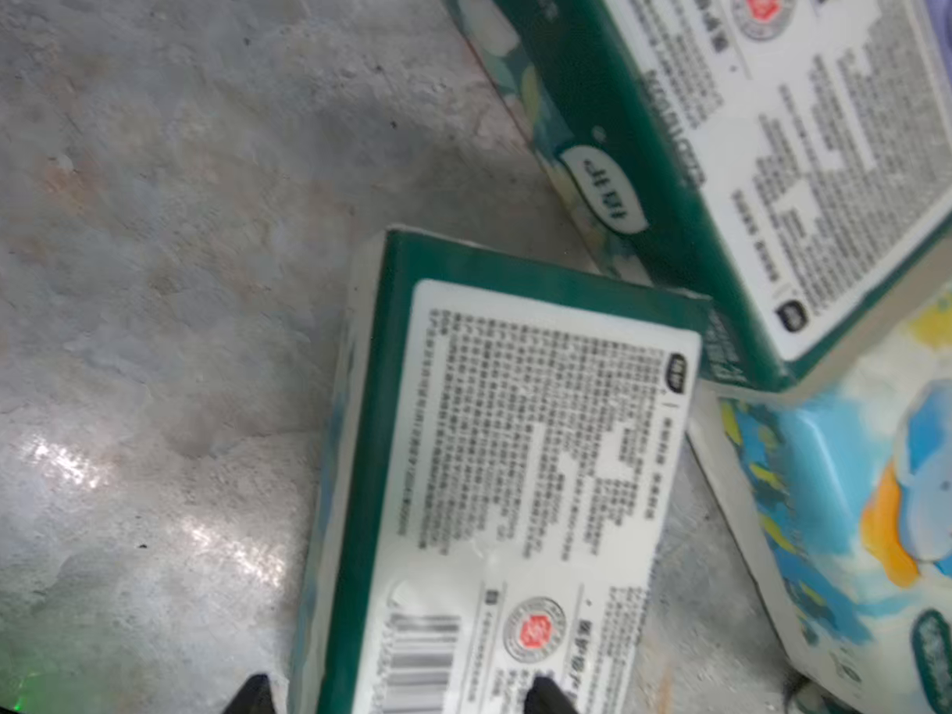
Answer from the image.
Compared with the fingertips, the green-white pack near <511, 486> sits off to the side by 2.8 cm right.
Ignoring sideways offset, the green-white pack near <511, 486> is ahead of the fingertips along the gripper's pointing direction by 4.4 cm.
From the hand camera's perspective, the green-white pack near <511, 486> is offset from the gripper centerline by 1.1 cm up.
